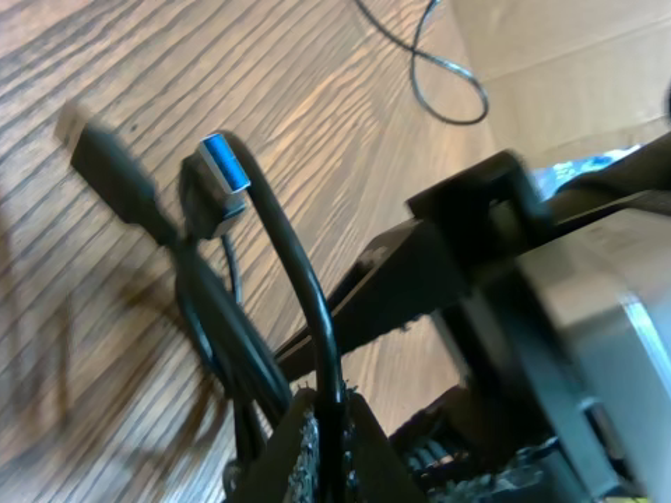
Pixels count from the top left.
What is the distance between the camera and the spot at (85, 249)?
Maybe 6.5 inches.
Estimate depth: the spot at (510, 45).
I'd estimate 33.6 inches.
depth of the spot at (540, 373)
4.6 inches.
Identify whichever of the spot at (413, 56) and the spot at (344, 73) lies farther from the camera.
The spot at (413, 56), by depth.
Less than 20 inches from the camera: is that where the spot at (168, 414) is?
Yes.
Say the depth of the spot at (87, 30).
Its depth is about 7.0 inches.
